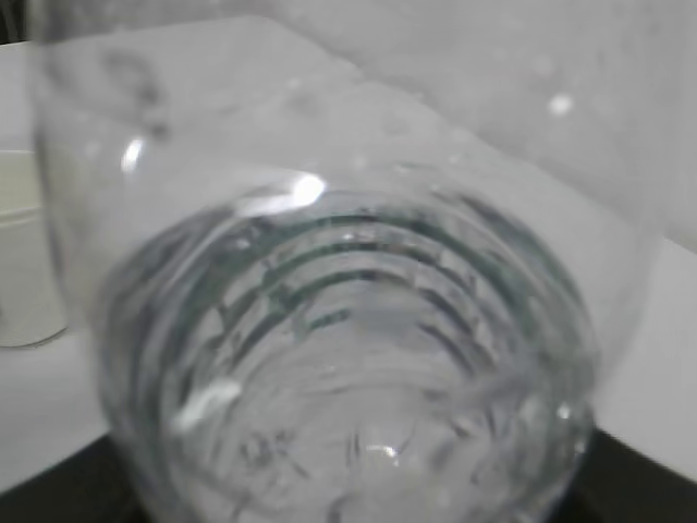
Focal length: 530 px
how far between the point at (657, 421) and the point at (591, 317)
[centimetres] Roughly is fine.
approx. 7 centimetres
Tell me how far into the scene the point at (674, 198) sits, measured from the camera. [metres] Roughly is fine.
approx. 0.41 metres
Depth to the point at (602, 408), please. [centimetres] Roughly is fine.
approx. 30 centimetres
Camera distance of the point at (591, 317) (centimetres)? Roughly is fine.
approx. 35 centimetres
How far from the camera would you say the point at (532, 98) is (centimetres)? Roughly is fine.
approx. 47 centimetres
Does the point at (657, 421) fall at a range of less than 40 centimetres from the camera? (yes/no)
yes
